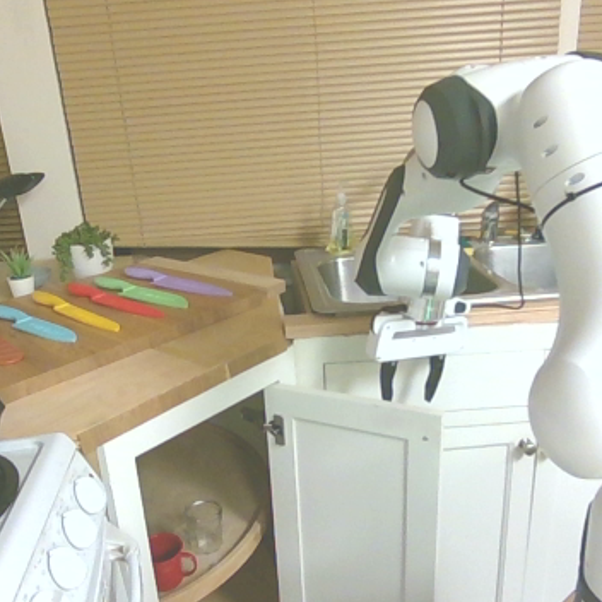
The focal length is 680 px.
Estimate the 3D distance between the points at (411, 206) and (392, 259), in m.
0.14
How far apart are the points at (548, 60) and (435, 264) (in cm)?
39.9
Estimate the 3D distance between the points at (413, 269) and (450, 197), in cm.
18.7
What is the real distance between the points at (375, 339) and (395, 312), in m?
0.06
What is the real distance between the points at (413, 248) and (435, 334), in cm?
21.8
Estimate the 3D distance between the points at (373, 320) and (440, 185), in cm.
33.9
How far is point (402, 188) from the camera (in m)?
0.90
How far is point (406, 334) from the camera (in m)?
1.18
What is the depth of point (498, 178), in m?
0.84
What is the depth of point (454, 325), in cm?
121.7
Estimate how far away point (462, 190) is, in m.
0.85
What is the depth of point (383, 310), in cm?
115.2
